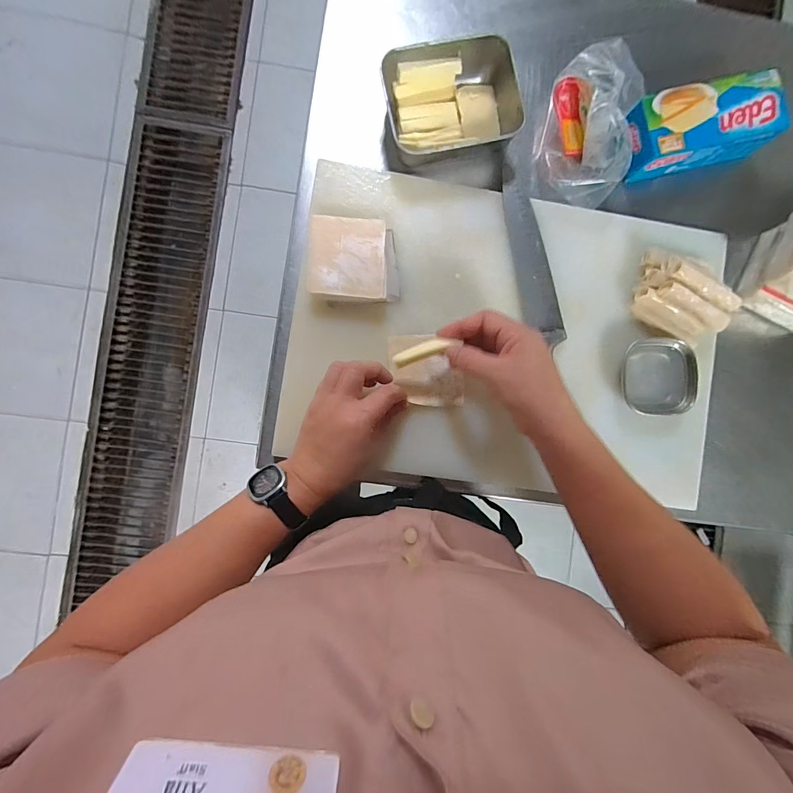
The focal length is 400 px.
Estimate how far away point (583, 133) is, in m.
0.387
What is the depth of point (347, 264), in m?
0.384
